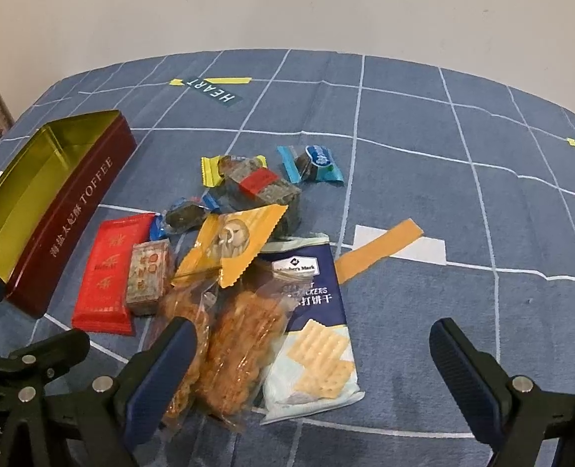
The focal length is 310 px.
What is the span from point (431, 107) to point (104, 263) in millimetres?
398

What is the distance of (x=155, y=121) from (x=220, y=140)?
121 millimetres

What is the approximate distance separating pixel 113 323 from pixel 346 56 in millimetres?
479

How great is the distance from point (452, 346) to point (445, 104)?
0.36 metres

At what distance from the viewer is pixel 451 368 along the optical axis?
8.3 cm

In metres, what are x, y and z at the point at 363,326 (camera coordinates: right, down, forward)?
(0.049, 0.061, 0.189)

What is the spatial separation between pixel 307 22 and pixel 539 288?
48.7 cm

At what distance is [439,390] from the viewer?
156mm

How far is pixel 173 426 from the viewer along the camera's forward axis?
0.15m

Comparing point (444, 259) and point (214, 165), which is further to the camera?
point (214, 165)

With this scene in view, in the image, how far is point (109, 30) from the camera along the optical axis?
1.544 feet

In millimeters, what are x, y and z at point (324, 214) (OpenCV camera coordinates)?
(30, -15, 245)

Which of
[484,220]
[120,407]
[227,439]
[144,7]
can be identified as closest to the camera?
[120,407]

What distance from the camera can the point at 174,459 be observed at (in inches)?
5.62

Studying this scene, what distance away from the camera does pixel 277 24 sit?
1.399 ft

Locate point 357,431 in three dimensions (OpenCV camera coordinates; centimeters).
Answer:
(3.9, 11.7, 14.9)

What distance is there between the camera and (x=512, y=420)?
0.05 meters

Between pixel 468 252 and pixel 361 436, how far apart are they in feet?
0.52

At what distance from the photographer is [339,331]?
0.17 m

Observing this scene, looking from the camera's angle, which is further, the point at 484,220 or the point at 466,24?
the point at 466,24

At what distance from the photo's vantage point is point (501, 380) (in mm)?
62

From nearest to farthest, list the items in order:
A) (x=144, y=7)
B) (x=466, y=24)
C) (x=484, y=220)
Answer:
(x=484, y=220) → (x=466, y=24) → (x=144, y=7)

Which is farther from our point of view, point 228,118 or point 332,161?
point 228,118
